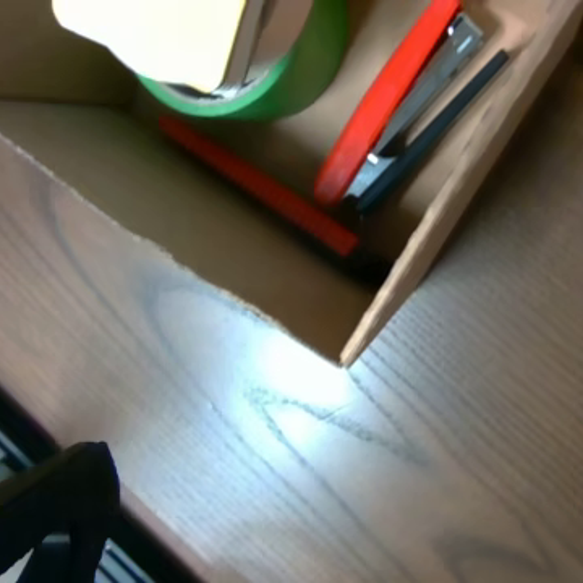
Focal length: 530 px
Looking at this wrist-camera photo, should the end effector go up or down to be pointed right at the green tape roll at (292, 86)? Up.
Looking at this wrist-camera photo, should the end effector go up or down to be pointed right at the box at (36, 81)? Up.
The box at (36, 81) on the left side of the tool? Answer yes or no. Yes.
